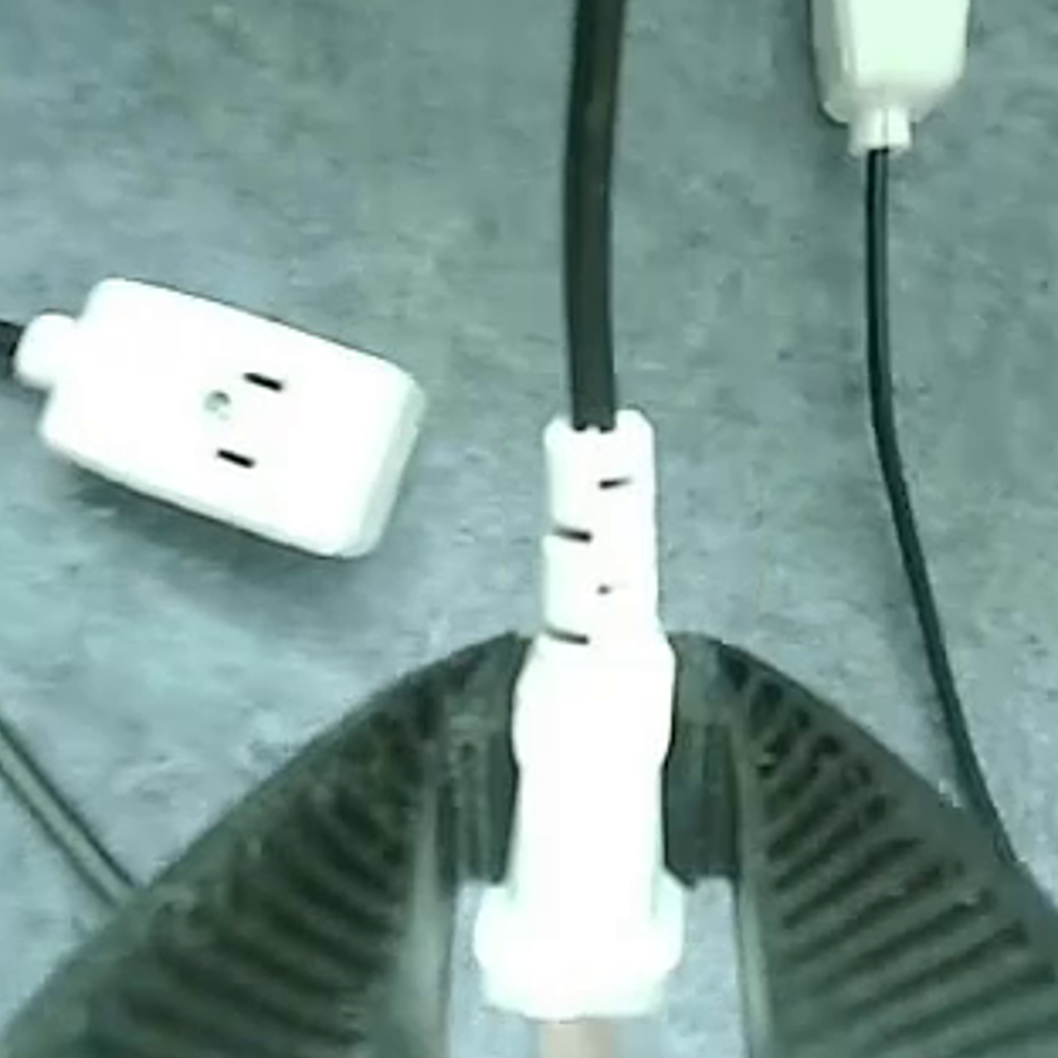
the white socket near column 225, row 412 how wide
A. 30 mm B. 58 mm C. 114 mm
Answer: A
From the image, estimate how long the white socket near column 225, row 412 really is.
A. 60 mm B. 129 mm C. 88 mm
Answer: A
distance from camera to the white socket near column 225, row 412?
A. 225 mm B. 406 mm
Answer: A
